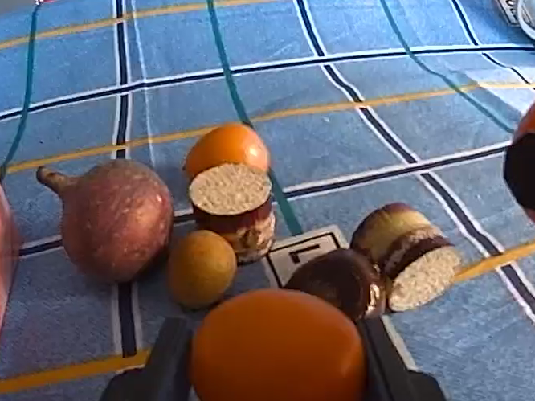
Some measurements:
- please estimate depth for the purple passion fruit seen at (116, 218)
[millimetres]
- 173 mm
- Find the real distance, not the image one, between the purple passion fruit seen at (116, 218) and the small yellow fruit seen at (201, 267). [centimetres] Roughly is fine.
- 4 cm
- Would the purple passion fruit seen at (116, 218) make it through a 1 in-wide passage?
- no
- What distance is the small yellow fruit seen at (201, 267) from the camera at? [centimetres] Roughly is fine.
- 18 cm
